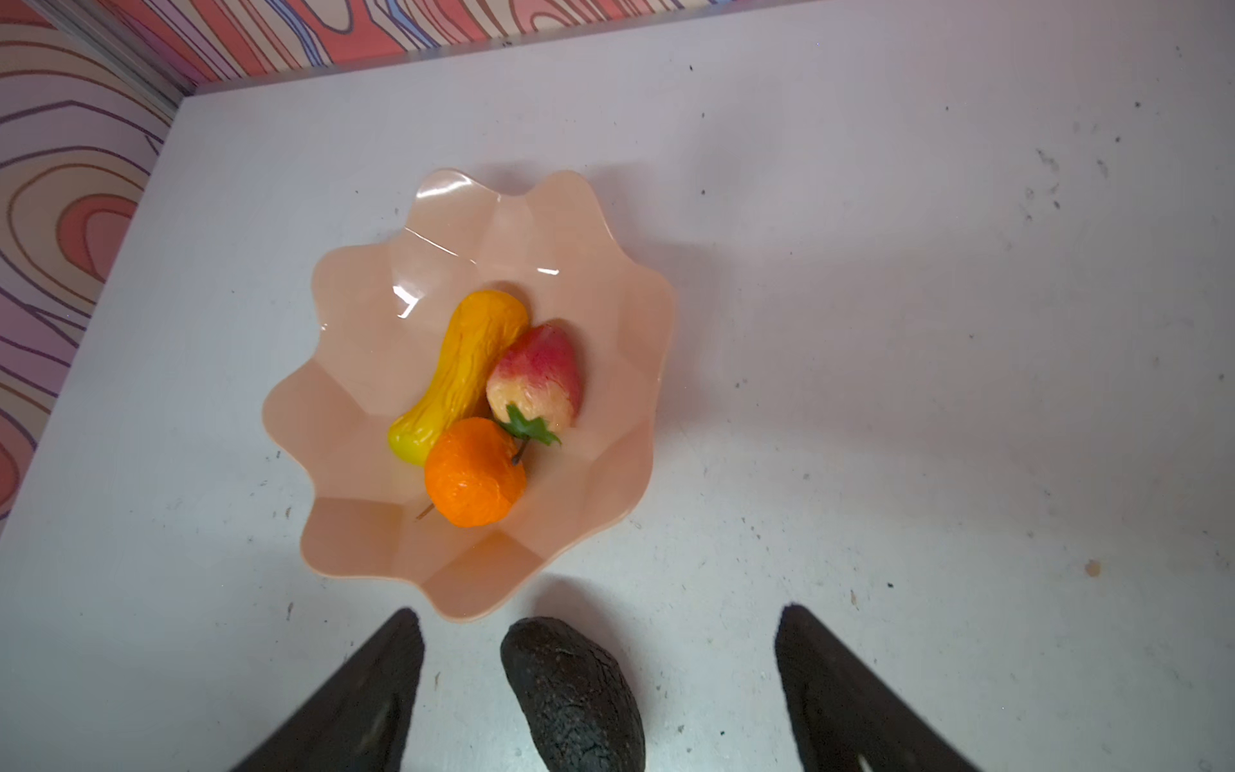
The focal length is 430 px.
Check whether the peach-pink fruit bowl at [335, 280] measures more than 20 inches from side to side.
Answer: No.
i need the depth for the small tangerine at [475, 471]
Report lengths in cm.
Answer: About 23.1 centimeters from the camera.
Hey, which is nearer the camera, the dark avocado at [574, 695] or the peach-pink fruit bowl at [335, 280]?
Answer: The dark avocado sits closer.
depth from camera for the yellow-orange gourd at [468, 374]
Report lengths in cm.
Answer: It's about 26.8 centimeters away.
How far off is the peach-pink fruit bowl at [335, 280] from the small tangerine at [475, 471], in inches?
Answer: They're about 6.8 inches apart.
